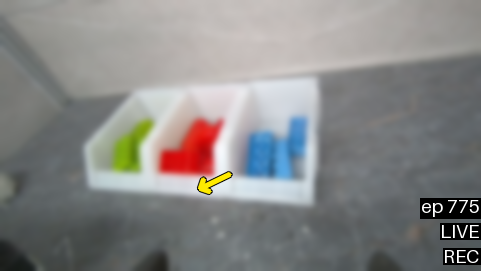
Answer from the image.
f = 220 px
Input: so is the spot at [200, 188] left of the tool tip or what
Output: yes
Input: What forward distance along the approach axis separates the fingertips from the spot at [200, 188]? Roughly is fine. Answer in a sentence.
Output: The gripper's remaining advance to be level with the spot at [200, 188] is 7 inches.
